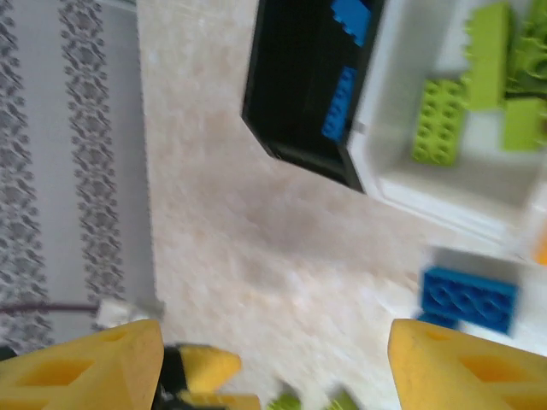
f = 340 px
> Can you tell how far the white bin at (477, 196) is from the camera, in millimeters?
237 mm, roughly.
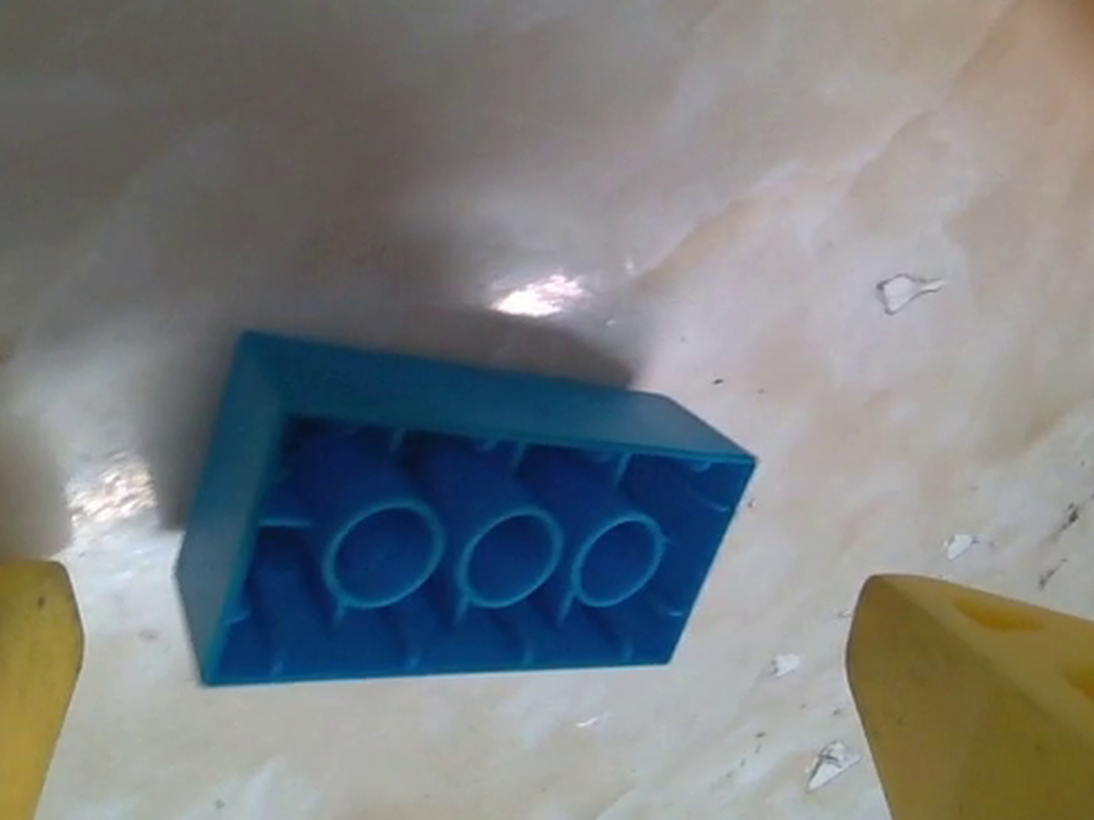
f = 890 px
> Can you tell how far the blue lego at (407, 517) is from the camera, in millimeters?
95 mm, roughly.
